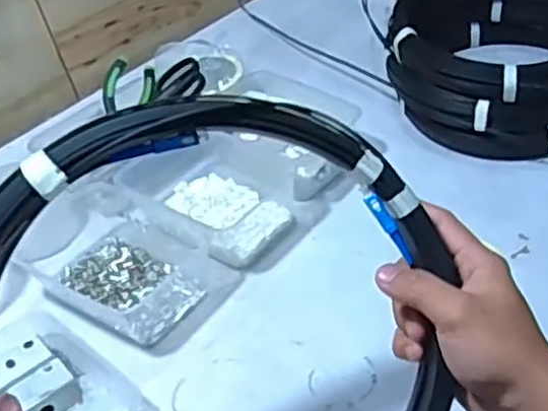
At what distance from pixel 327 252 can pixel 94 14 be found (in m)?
0.632

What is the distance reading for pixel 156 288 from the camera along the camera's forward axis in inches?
29.05

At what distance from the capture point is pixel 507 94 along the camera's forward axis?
2.388 ft

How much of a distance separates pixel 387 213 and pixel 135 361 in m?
0.351

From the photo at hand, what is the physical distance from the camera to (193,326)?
0.701 meters

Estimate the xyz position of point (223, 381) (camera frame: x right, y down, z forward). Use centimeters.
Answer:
(-4.1, 15.5, 64.9)

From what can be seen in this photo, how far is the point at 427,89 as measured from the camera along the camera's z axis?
79.8 centimetres

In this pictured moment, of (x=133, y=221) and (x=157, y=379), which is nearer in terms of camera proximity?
(x=157, y=379)

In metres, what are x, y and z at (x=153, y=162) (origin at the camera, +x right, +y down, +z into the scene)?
(-0.139, -0.052, 0.897)

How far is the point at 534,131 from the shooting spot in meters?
0.751

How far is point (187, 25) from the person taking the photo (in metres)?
1.283

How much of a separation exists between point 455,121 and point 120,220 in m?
0.386

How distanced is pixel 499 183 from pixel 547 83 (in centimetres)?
12.0

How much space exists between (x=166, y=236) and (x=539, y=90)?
0.433m

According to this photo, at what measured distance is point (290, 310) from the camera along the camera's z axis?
2.274ft

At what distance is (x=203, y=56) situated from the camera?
941mm

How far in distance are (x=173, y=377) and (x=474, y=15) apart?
2.034 ft

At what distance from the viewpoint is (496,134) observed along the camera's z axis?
29.75 inches

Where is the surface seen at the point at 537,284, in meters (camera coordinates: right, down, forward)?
(0.256, 0.078, 0.654)
